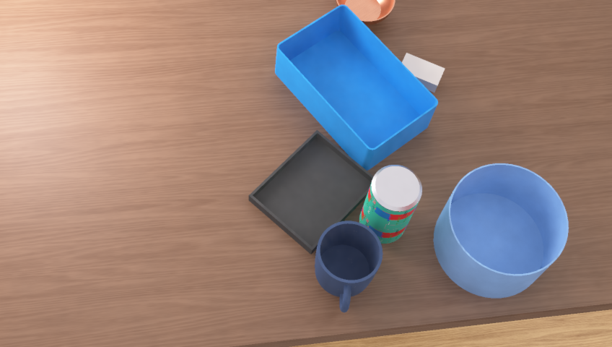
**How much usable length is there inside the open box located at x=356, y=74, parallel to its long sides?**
21.1 cm

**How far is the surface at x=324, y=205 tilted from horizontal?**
0°

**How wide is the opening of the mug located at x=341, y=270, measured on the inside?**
7.8 cm

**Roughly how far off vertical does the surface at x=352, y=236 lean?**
3°

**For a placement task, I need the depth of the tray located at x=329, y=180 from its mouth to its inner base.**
1.3 cm

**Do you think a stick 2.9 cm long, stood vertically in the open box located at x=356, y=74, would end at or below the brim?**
yes

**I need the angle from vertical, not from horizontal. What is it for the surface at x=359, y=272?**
90°

